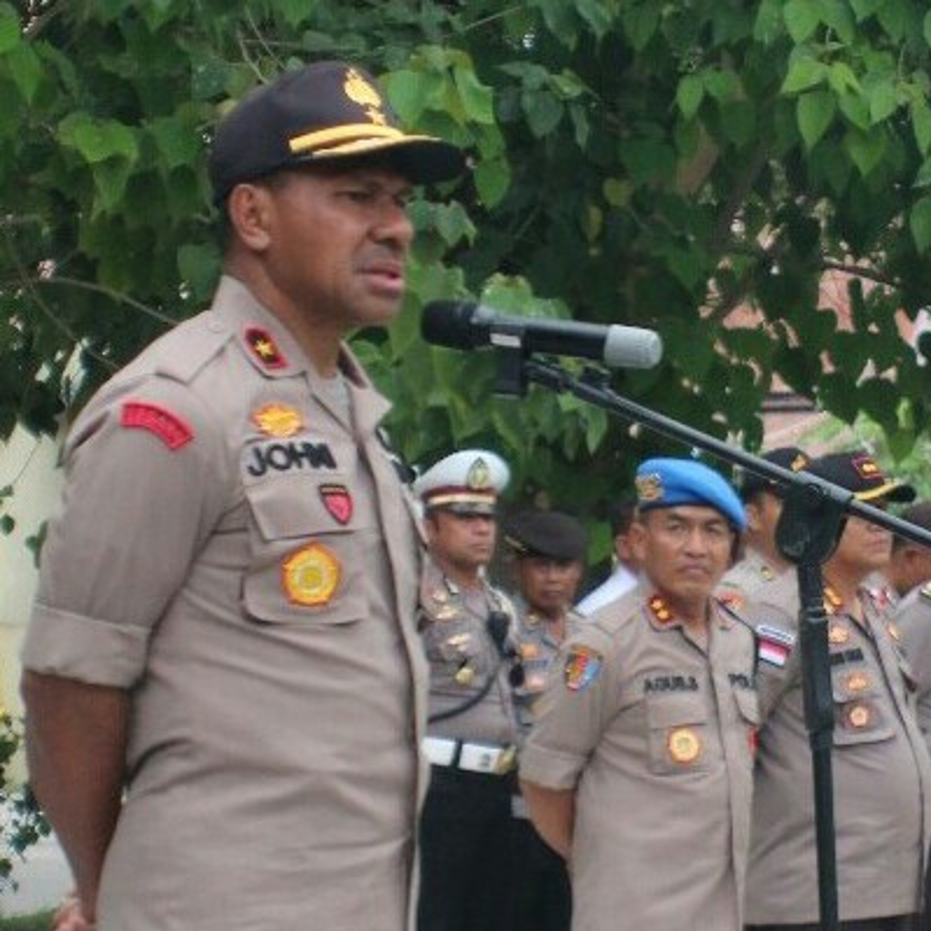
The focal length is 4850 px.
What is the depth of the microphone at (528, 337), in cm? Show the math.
Edge pixels: (419, 319), (663, 354)
Actual size across the view ≈ 35.8 cm
Apparent size = √((663 - 419)² + (354 - 319)²) = 246 px
Distance = focal length × actual size / apparent size = 4850 × 35.8 / 246 = 705.8 cm
